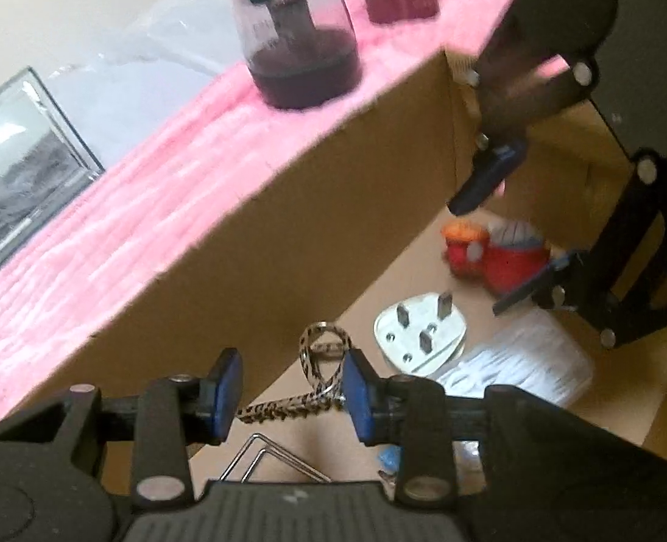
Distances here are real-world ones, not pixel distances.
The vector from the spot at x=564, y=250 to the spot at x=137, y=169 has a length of 43 centimetres.
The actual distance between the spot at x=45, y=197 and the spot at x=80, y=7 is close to 70 centimetres.
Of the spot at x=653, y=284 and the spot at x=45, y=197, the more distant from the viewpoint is the spot at x=45, y=197.
